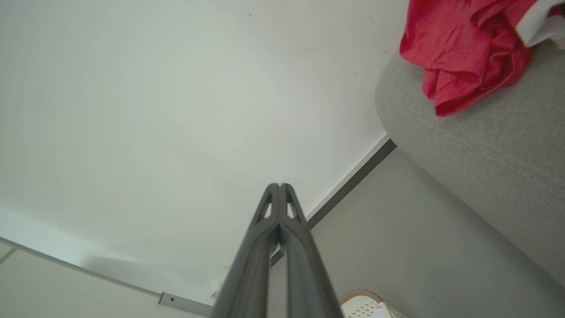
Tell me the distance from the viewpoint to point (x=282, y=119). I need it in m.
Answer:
0.655
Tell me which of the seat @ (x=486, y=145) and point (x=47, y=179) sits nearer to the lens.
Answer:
seat @ (x=486, y=145)
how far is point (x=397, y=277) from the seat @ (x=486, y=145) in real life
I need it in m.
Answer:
0.444
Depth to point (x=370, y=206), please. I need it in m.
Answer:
0.701
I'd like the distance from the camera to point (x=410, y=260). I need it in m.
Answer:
0.517
